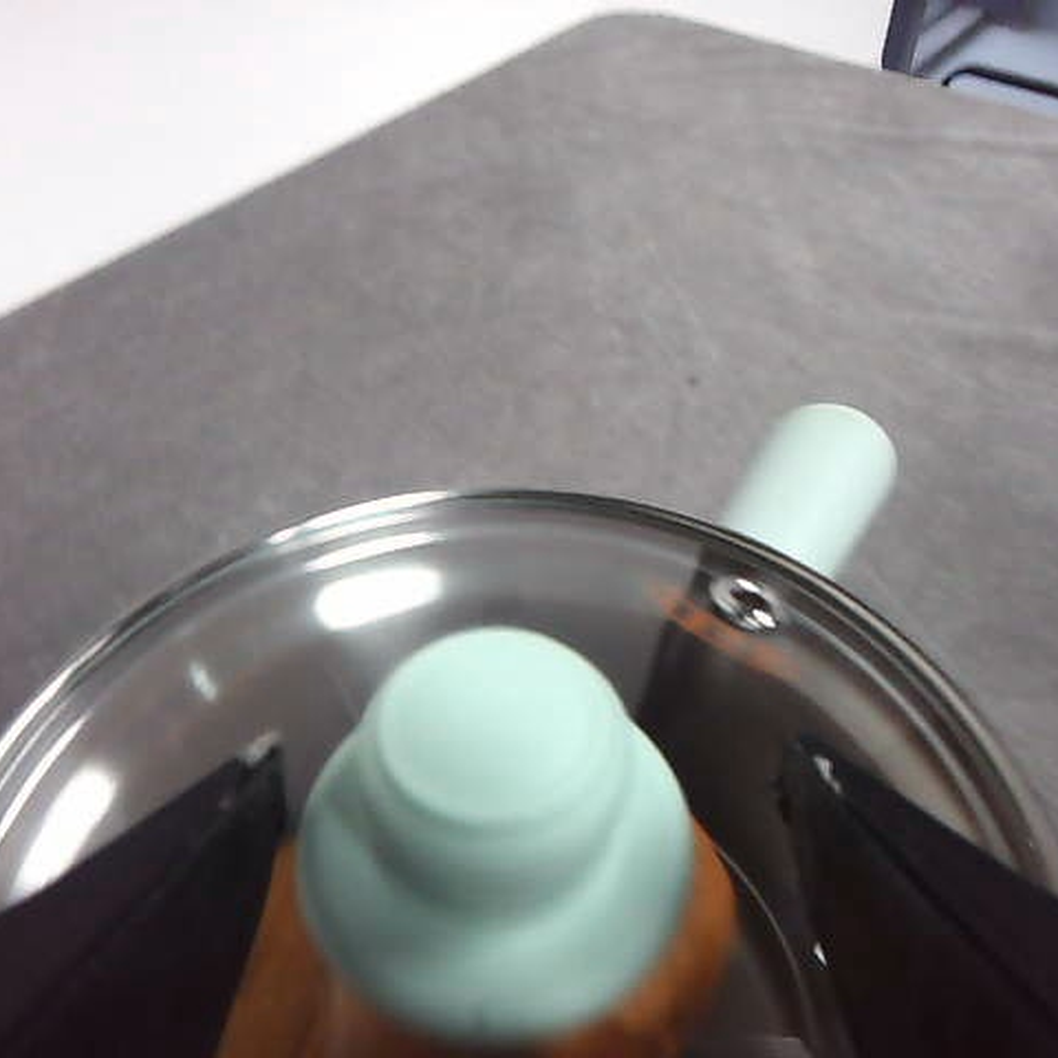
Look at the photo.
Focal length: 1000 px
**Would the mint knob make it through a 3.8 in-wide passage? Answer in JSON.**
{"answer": true}

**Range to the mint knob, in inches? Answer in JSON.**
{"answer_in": 4.1}

